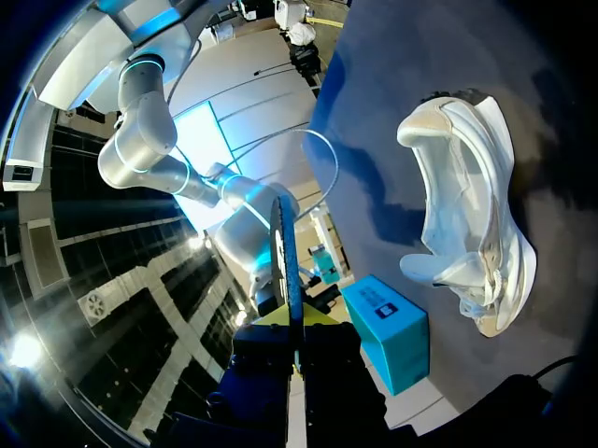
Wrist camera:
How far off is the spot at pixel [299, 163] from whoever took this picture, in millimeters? The depth of the spot at pixel [299, 163] is 2108 millimeters.
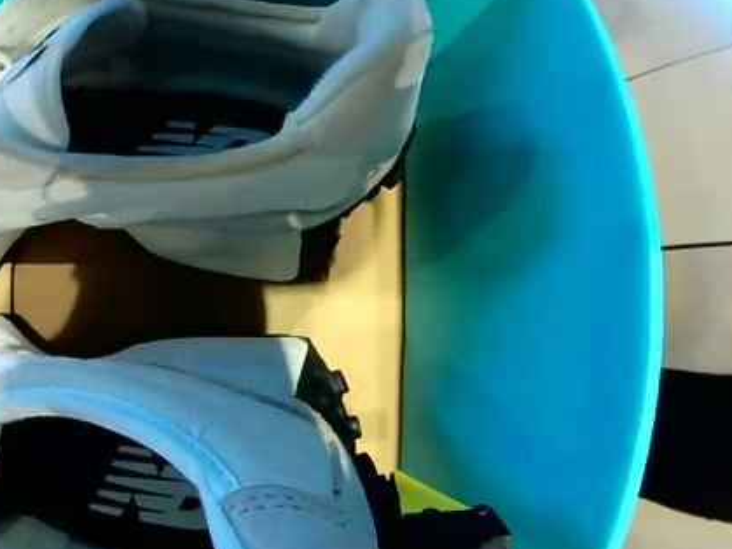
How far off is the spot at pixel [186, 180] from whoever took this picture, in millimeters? The depth of the spot at pixel [186, 180] is 79 millimeters.
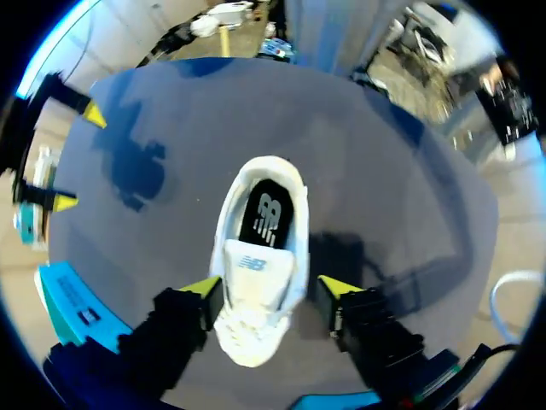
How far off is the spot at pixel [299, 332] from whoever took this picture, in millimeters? The depth of the spot at pixel [299, 332] is 242 millimeters.
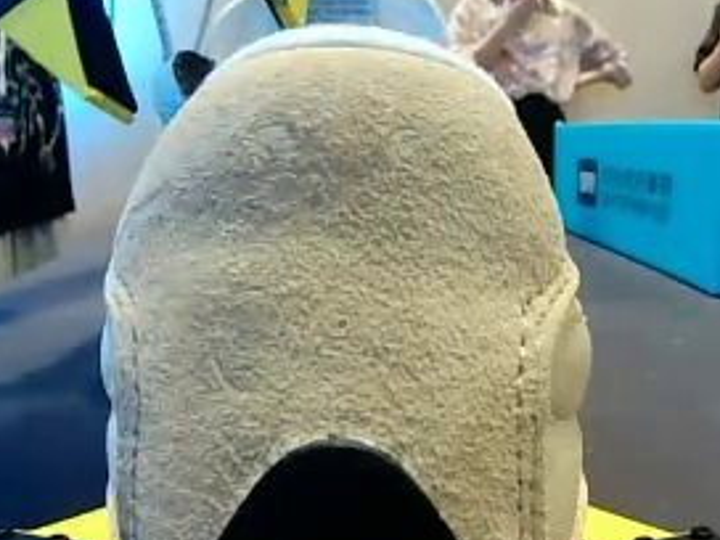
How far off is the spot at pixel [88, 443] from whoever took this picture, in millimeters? The depth of the spot at pixel [88, 443] is 203 millimeters.
